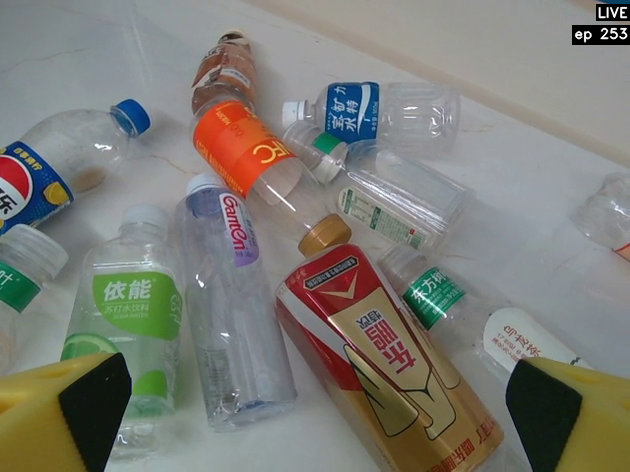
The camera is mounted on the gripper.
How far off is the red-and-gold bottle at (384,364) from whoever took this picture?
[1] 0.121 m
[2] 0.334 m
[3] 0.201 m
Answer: [3]
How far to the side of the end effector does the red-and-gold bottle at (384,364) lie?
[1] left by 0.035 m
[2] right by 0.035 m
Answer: [2]
